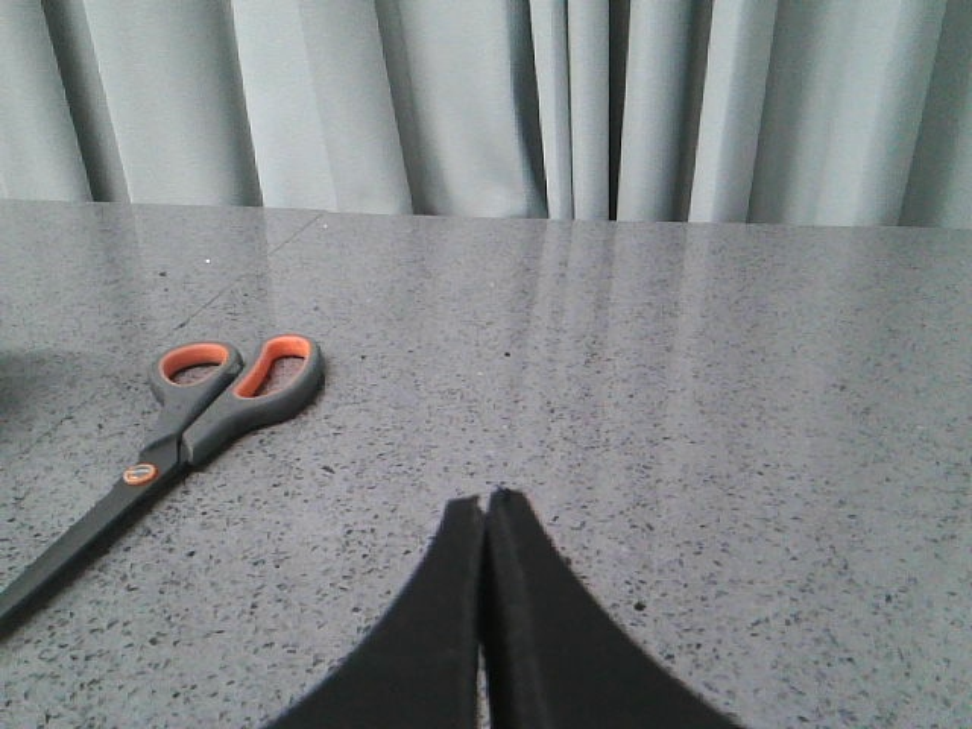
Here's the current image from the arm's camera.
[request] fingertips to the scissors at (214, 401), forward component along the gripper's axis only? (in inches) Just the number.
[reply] 7.3
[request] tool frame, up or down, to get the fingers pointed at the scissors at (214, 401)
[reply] down
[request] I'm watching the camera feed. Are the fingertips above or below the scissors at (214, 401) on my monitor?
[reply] below
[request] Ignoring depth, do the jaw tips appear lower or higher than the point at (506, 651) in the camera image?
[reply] higher
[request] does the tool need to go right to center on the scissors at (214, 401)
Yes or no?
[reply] no
